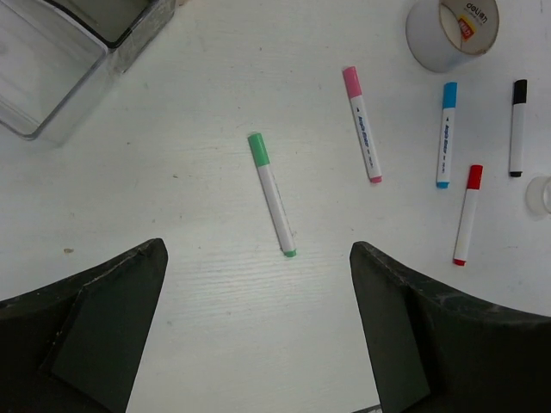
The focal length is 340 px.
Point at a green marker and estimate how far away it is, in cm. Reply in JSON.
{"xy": [255, 139], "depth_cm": 31.6}
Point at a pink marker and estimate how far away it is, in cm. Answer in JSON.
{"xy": [350, 75], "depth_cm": 34.4}
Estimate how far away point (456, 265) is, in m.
0.41
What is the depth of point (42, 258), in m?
0.27
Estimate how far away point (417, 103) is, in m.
0.38
